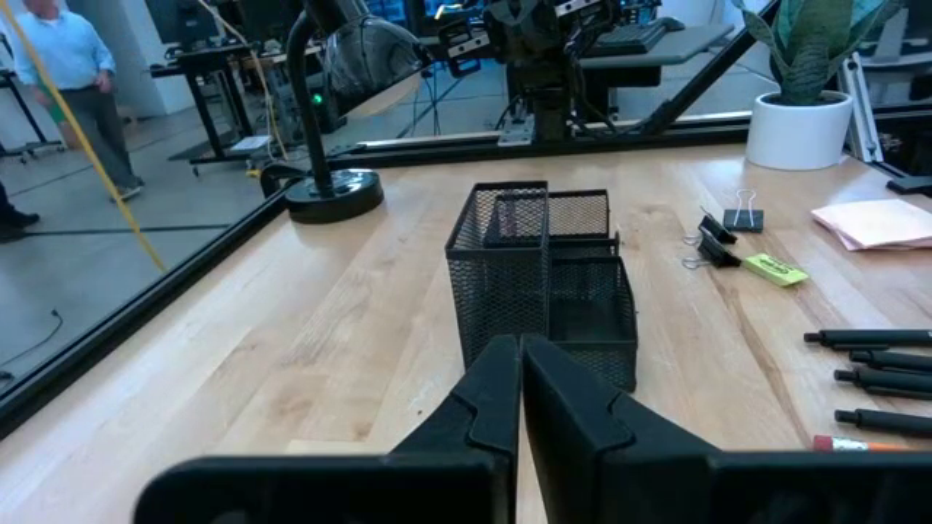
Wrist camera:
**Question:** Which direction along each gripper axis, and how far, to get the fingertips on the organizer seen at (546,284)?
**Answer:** Right 3.2 cm, down 4.4 cm, forward 14.9 cm

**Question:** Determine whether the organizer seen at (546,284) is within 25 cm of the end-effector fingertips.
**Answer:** Yep

